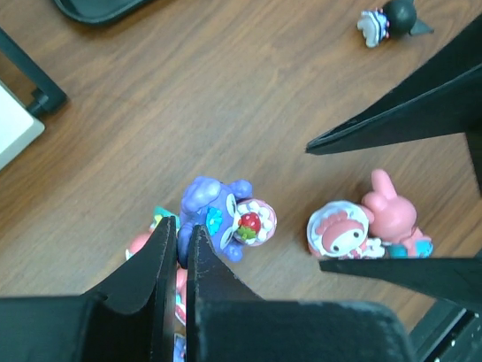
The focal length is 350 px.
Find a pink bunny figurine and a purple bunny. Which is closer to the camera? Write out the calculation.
Pink bunny figurine: pixel (392, 215), depth ≈ 28.6 cm
Purple bunny: pixel (210, 200), depth ≈ 16.9 cm
Depths: 16.9 < 28.6
Closer to the camera: purple bunny
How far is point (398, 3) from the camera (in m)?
0.320
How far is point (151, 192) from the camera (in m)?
0.315
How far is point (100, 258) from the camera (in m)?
0.304
